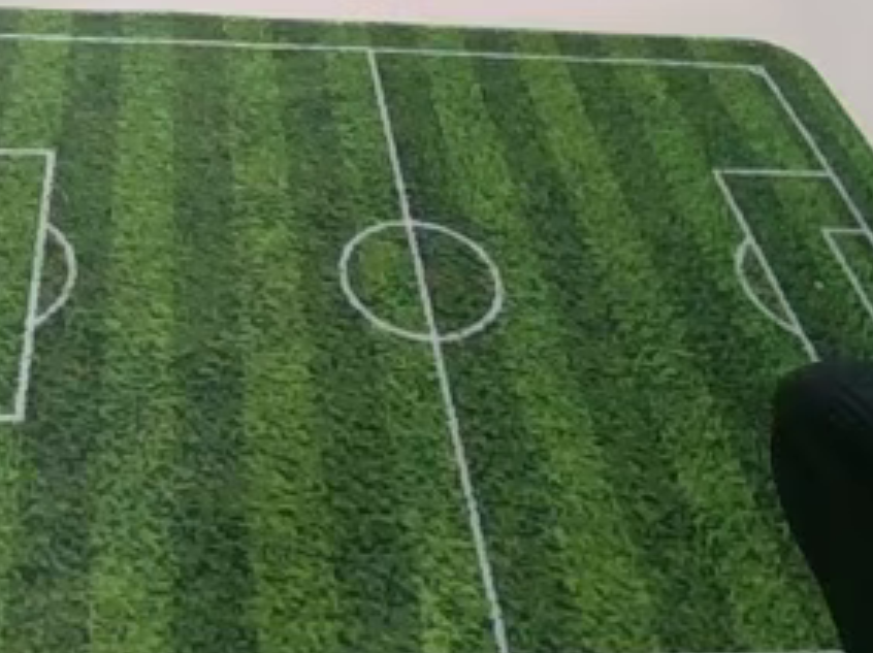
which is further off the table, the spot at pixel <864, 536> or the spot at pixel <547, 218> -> The spot at pixel <864, 536>
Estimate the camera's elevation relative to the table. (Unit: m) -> 0.161 meters
